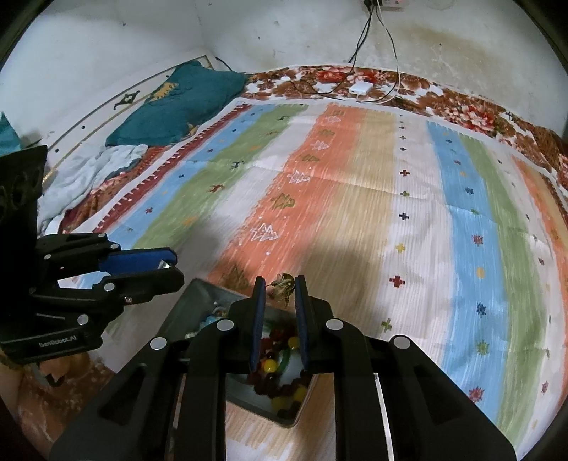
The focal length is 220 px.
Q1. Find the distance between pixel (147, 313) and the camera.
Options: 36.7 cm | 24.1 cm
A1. 24.1 cm

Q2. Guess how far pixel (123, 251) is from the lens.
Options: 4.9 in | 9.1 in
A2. 4.9 in

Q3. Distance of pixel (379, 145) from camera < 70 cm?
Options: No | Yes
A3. Yes

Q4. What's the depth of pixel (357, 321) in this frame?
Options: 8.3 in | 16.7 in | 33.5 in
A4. 8.3 in

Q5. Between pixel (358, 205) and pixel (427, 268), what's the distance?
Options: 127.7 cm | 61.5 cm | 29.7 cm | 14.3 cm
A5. 14.3 cm

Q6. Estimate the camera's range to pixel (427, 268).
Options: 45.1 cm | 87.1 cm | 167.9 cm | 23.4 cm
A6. 23.4 cm

